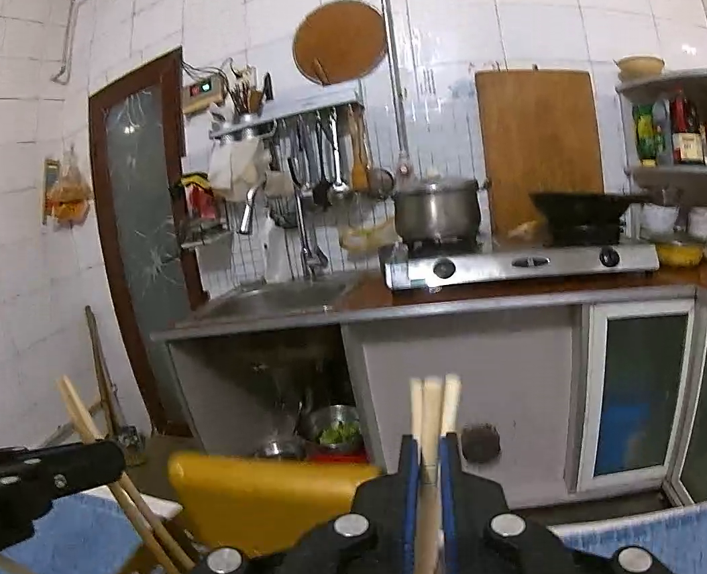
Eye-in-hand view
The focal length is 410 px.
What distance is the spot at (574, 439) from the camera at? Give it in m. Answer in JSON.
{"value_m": 0.972}
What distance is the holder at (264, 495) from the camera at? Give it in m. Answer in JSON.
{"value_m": 0.156}
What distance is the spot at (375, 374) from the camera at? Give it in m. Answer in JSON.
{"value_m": 1.083}
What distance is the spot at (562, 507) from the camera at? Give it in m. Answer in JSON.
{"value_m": 1.011}
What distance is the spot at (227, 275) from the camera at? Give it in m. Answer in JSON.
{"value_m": 1.721}
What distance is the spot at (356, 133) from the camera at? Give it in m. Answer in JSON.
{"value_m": 1.403}
